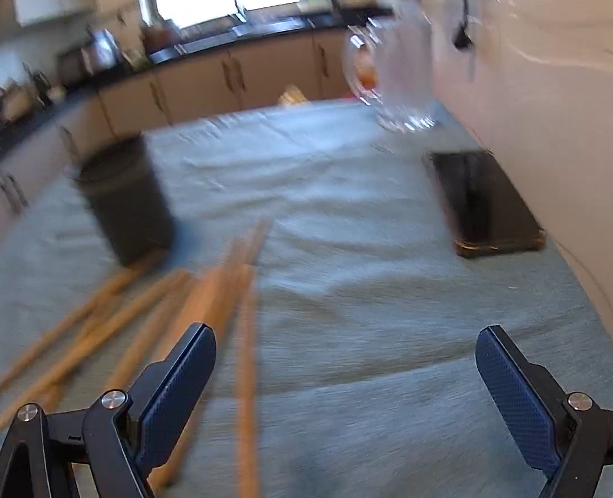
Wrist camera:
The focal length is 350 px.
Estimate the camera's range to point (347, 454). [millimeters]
154mm
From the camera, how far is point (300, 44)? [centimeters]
127.0cm
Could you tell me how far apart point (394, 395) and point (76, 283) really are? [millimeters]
311mm
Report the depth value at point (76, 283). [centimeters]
29.7cm
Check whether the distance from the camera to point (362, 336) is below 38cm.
Yep
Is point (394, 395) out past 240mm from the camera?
Nope
